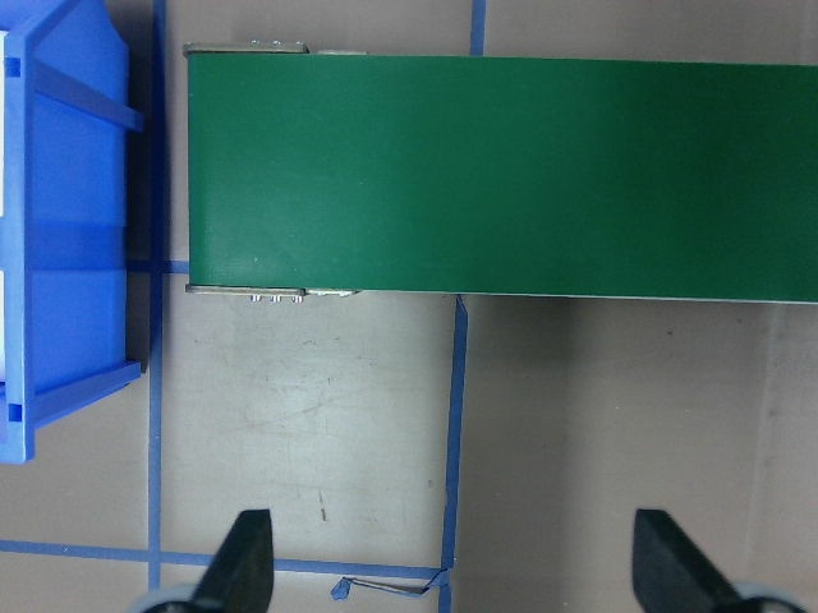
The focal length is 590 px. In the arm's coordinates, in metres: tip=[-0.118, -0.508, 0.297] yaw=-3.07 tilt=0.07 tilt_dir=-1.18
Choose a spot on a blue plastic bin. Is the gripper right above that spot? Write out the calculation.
Blue plastic bin: at (67, 115)
Where the gripper would land: (440, 365)
Error right in the picture: about -0.229 m
Error up in the picture: about 0.173 m
Picture right, in the arm's axes = (cos(yaw), sin(yaw)) = (cos(-3.07), sin(-3.07)) = (-0.997, -0.072)
Picture up, in the arm's axes = (-sin(yaw), cos(yaw)) = (0.072, -0.997)
Move = error right * picture right + error up * picture up = -0.229 * (-0.997, -0.072) + 0.173 * (0.072, -0.997) = (0.241, -0.156) m
Target = tip + move = (-0.118, -0.508) + (0.241, -0.156) = (0.123, -0.664) m
Distance to move = sqrt(0.241^2 + (-0.156)^2) = 0.287 m
Lined up (within 0.02 m)? 0.287 >= 0.02, so no
